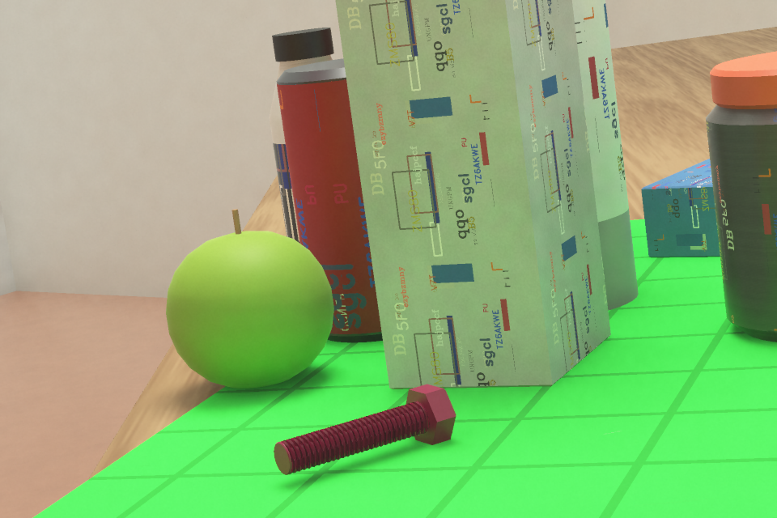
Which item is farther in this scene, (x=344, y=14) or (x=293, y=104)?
(x=293, y=104)

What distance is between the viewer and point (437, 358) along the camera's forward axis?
0.715 metres

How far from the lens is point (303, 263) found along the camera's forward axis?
0.744 meters

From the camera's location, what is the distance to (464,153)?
27.20 inches

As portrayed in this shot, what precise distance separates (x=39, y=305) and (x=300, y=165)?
3953 mm

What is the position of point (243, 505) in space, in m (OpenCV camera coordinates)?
(-0.048, 0.081, 0.603)

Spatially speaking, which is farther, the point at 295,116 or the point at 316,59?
the point at 316,59

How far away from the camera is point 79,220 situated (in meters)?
4.687

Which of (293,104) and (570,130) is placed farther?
(293,104)

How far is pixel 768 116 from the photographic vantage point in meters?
0.693

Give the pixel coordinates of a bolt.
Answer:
[371,431]

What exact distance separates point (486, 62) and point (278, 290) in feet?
0.418

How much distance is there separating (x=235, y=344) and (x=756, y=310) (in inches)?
8.06

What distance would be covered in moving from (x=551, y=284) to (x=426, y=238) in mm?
51

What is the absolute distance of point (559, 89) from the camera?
72.1 cm

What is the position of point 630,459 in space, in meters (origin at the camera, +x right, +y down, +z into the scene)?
(0.079, 0.065, 0.596)

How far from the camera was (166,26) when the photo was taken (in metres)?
4.315

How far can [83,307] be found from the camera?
456.1 centimetres
